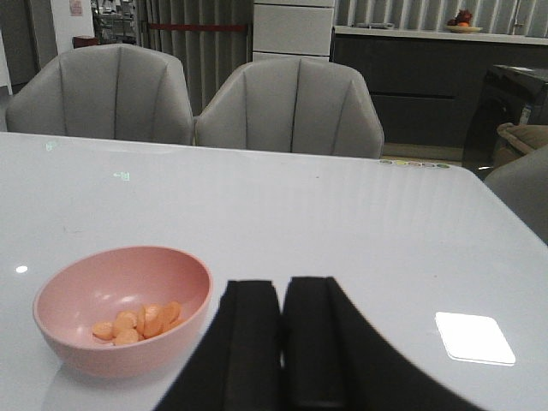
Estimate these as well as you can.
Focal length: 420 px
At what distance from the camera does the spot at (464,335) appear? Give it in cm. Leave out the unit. 40.8
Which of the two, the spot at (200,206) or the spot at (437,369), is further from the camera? spot at (200,206)
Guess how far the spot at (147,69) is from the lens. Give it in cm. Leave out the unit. 115.0
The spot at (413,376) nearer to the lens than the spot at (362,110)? yes
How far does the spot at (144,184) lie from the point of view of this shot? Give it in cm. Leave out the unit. 72.0
